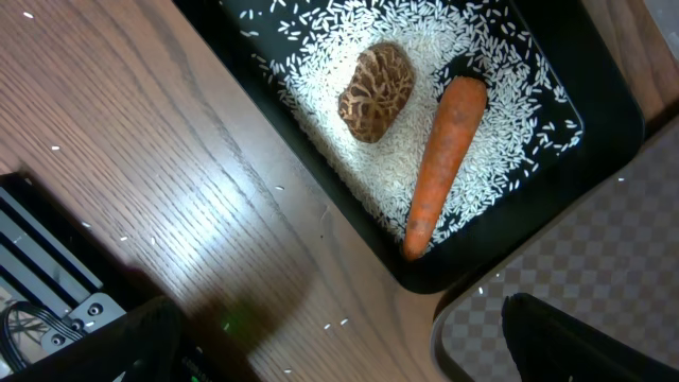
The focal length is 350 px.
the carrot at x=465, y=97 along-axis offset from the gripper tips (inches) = 6.1
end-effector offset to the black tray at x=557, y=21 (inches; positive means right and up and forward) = 5.4, 2.9, 6.8
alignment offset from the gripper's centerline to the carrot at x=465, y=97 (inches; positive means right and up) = 3.1, 1.2
